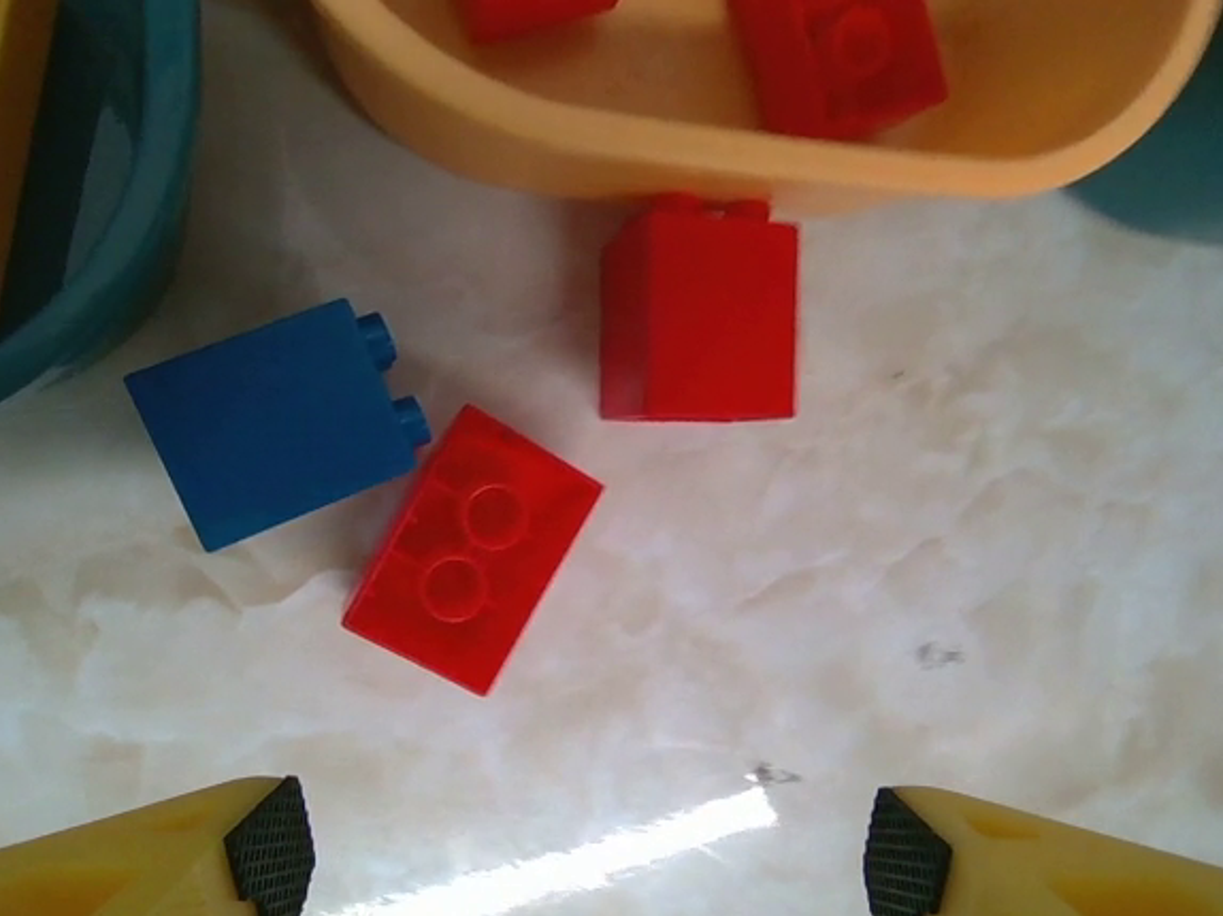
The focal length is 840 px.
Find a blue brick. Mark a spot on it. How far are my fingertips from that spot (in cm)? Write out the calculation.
Where the fingertips would meet: pixel (589, 824), depth ≈ 9.4 cm
Blue brick: pixel (267, 422), depth ≈ 14.1 cm
Ahead = object depth − fingertip depth = 14.1 − 9.4 = 4.7 cm
Right of the fingertips ≈ -5.4 cm
Down from the fingertips ≈ -5.0 cm
Distance = √(ahead² + right² + down²) = √(4.7² + (-5.4)² + (-5.0)²) = 8.7 cm
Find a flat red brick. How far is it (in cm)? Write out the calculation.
Position in the image: (474, 546)
Edge pixels: (409, 659), (532, 442)
Size in the image = √((532 − 409)² + (659 − 442)²) = 249 px
Actual size ≈ 4.7 cm
Depth = focal length × actual size / size in the image = 840 × 4.7 / 249 = 15.9 cm
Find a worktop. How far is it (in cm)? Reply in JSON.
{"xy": [981, 533], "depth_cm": 21.8}
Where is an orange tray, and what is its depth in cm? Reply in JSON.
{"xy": [938, 160], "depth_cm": 13.1}
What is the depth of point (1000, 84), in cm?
17.4
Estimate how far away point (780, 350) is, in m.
0.16
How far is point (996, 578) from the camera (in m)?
0.22
